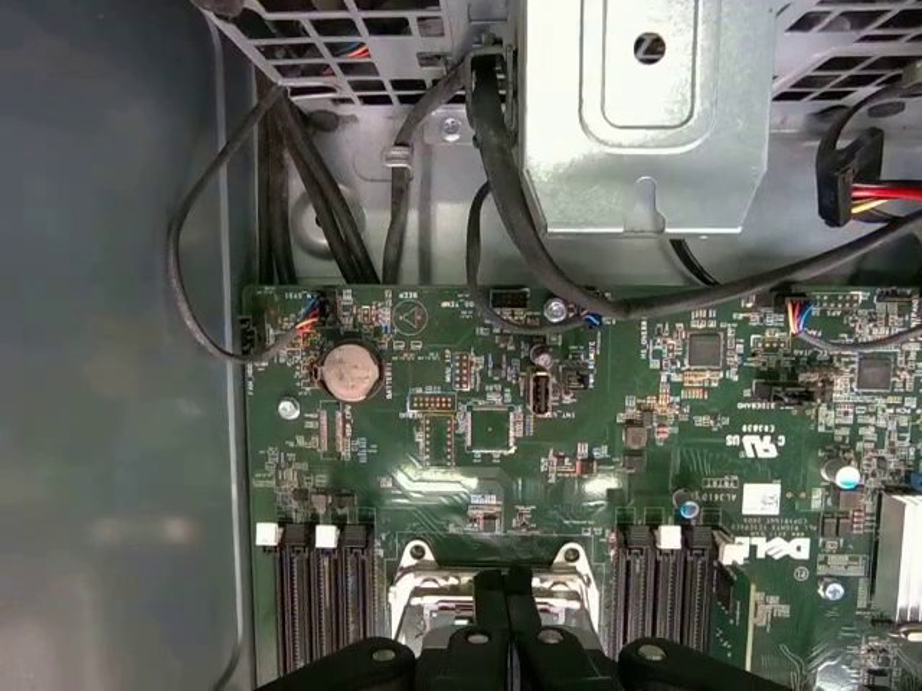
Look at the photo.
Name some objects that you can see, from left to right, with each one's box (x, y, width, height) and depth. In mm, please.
green motherboard: [242, 286, 680, 405], 201 mm
black cable: [256, 76, 19, 209], 211 mm
black cable: [262, 107, 35, 178], 210 mm
black cable: [275, 114, 88, 170], 198 mm
black cable: [278, 99, 102, 185], 194 mm
black cable: [382, 63, 82, 222], 165 mm
silver metal bracket: [383, 145, 30, 31], 205 mm
silver metal bracket: [388, 540, 213, 112], 198 mm
black cable: [465, 183, 120, 152], 196 mm
black cable: [470, 65, 452, 255], 124 mm
silver metal bracket: [517, 0, 258, 235], 112 mm
black memory slot: [609, 534, 19, 122], 203 mm
black memory slot: [654, 550, 30, 92], 202 mm
black cable: [670, 239, 49, 47], 195 mm
black memory slot: [680, 527, 35, 125], 200 mm
black cable: [797, 325, 125, 29], 183 mm
black power connector: [815, 128, 70, 99], 150 mm

